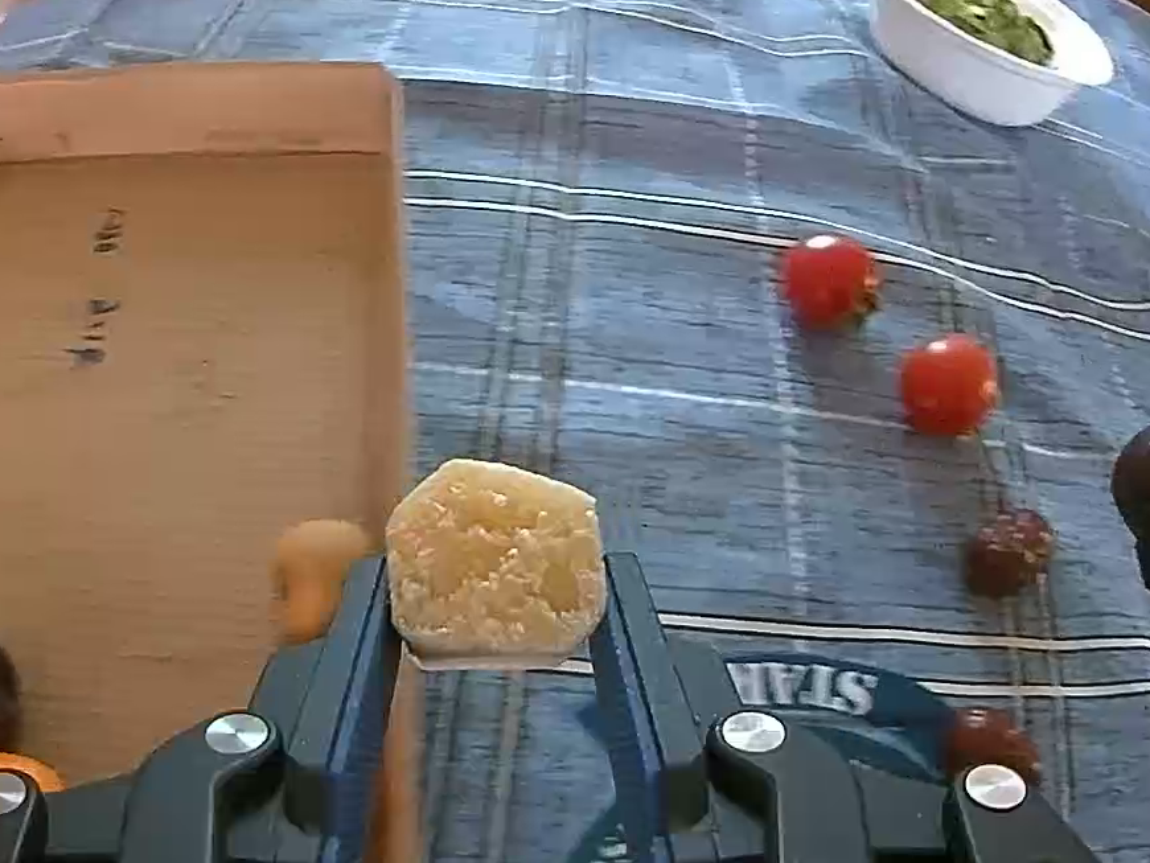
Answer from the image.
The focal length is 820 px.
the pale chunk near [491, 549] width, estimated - 0.029m
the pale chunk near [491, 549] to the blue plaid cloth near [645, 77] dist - 0.279m
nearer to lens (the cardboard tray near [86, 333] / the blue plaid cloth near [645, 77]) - The cardboard tray
